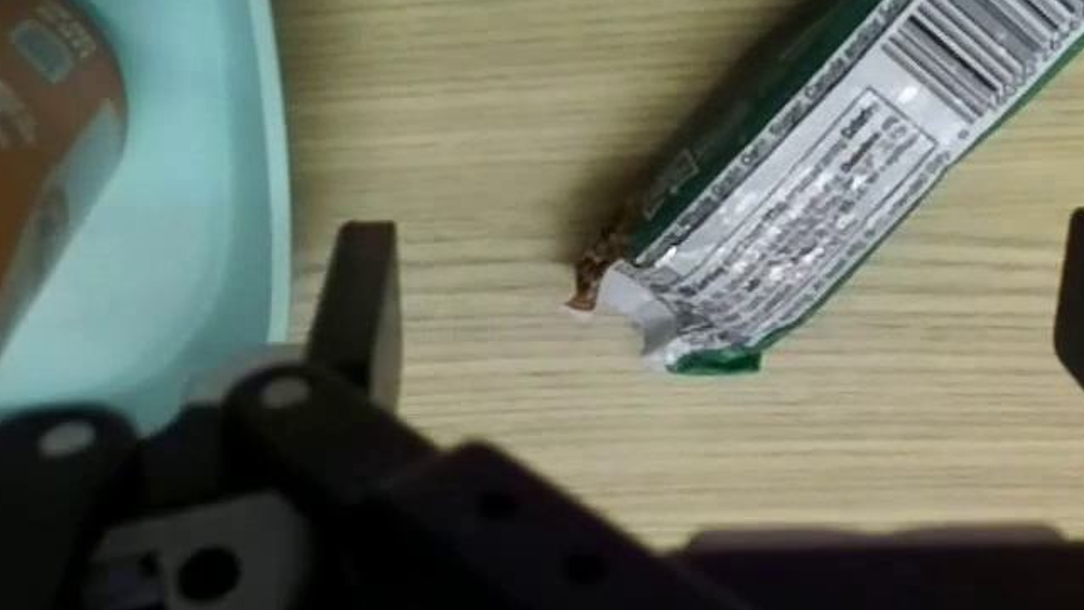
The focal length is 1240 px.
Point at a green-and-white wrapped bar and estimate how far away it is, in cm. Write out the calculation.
Pixel: (878, 95)
Endpoints: (799, 21), (949, 171)
Size in the image = sqrt((949 - 799)**2 + (171 - 21)**2) = 212 px
Real size ~ 3.8 cm
Distance from the camera = focal length * real size / size in the image = 1240 * 3.8 / 212 = 22.2 cm
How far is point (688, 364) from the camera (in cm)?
26.3
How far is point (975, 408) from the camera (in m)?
0.288
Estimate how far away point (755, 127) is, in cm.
22.8
